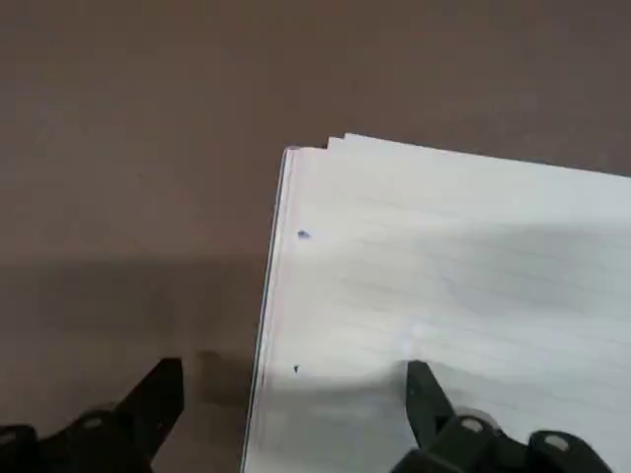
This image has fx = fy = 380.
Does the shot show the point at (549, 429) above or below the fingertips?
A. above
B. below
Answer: B.
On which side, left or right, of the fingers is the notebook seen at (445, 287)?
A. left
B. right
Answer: B.
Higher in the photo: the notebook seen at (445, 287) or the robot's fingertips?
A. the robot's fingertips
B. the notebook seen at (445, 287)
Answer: B.
